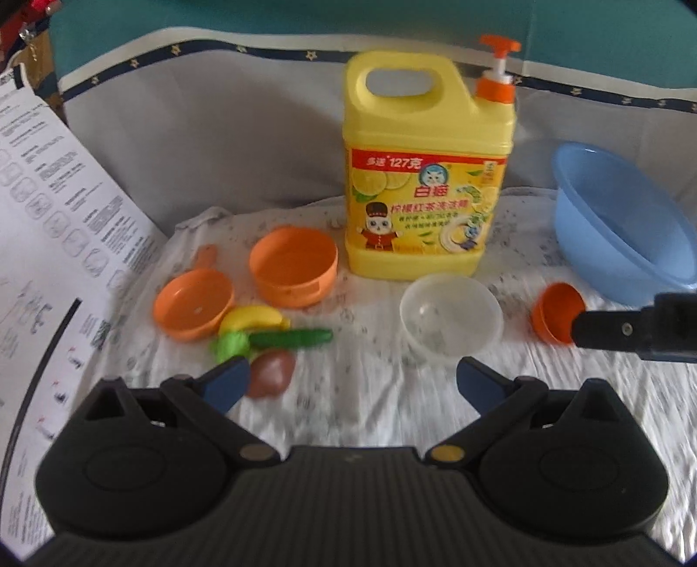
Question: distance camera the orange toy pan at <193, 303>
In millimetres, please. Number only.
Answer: 328

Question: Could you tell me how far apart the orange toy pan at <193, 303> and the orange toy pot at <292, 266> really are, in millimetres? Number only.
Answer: 120

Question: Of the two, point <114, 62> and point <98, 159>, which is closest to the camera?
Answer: point <114, 62>

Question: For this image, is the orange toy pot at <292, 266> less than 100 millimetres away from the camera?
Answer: no

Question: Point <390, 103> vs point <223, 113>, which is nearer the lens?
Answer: point <390, 103>

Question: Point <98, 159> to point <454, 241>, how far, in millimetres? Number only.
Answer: 569

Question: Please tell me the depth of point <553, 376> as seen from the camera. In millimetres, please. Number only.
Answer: 259

